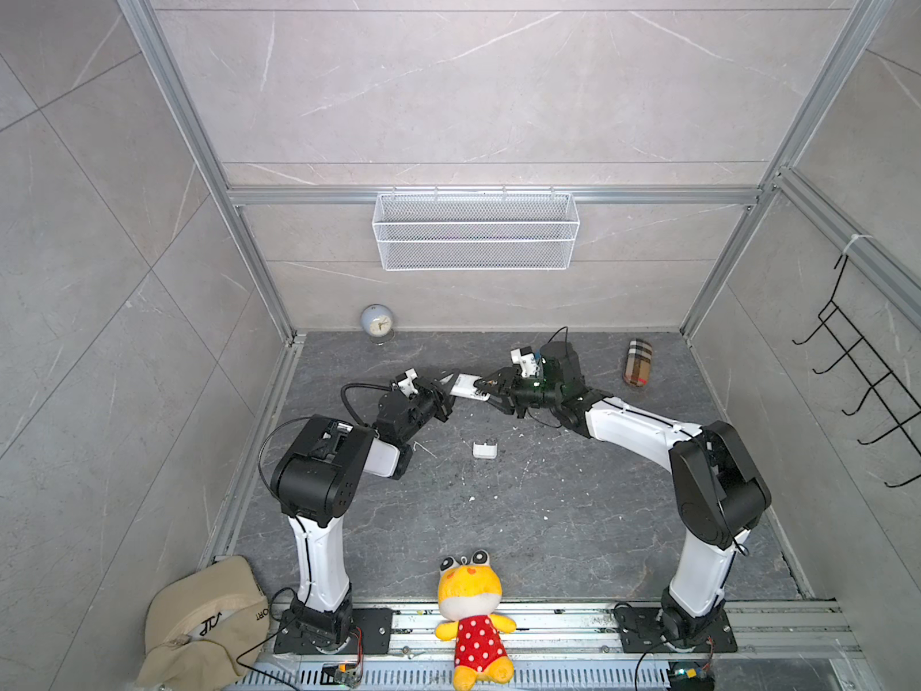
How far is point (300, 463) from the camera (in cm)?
54.8
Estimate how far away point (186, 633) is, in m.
0.74
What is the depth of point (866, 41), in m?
0.71
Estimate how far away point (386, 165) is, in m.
0.90
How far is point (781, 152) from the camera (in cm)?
86.9
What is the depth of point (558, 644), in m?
0.74
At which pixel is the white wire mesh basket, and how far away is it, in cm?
(414, 236), 90.0 cm
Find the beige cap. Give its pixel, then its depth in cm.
(208, 627), 75.2 cm
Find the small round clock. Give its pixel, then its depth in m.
(376, 320), 1.157 m
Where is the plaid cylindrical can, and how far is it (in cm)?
(638, 364), 111.4 cm
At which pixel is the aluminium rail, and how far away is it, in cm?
(567, 631), 76.3 cm
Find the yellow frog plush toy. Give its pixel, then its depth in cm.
(469, 587), 72.7 cm
